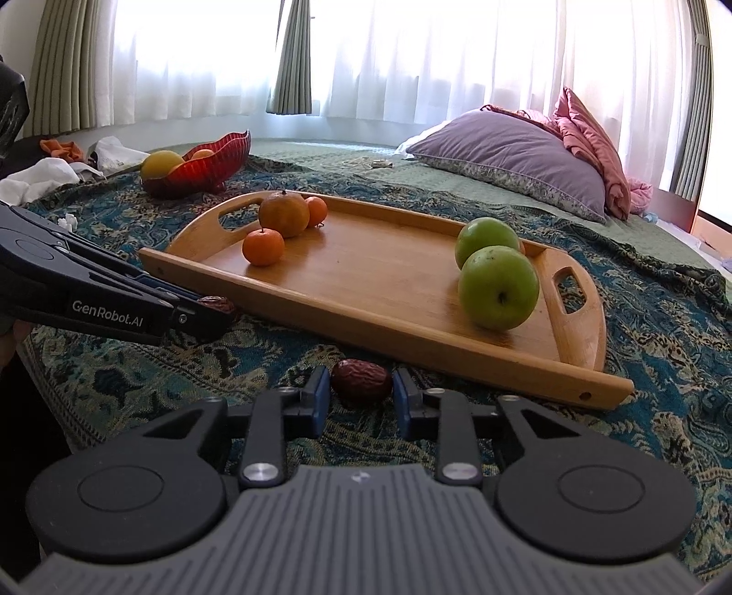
Depth comparison of the spot at (322, 332) and the red bowl seen at (201, 172): the farther is the red bowl seen at (201, 172).
The estimated depth of the spot at (413, 130) from the camera is 161.4 cm.
The real-world distance between the spot at (211, 273) and the spot at (322, 332) is approximately 9.1 cm.
